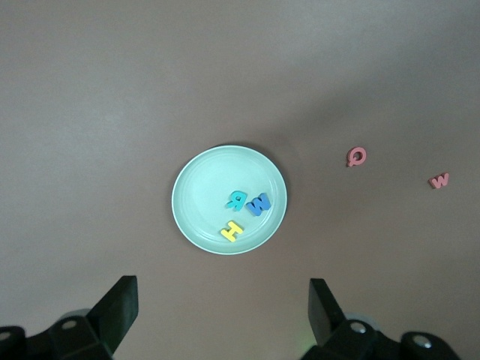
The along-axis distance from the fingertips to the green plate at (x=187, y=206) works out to 0.352 meters.
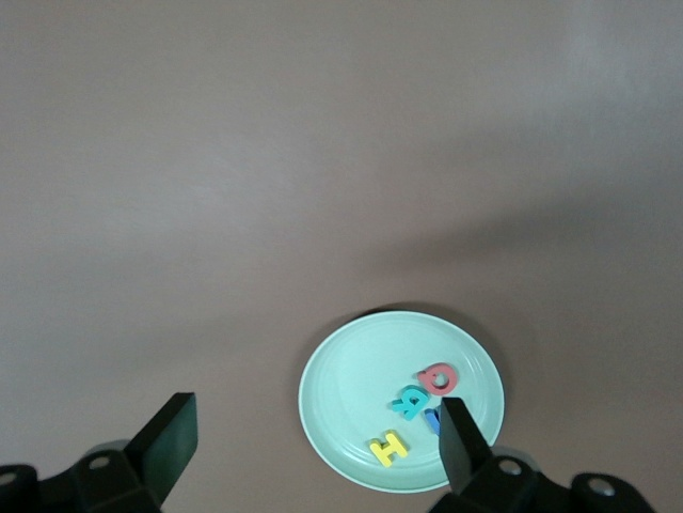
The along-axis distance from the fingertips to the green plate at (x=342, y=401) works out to 0.260 meters.
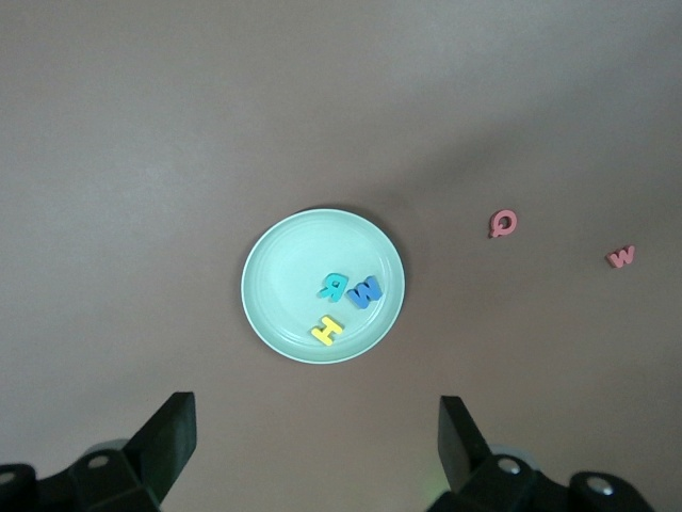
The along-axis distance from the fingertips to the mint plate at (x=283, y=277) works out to 0.355 meters.
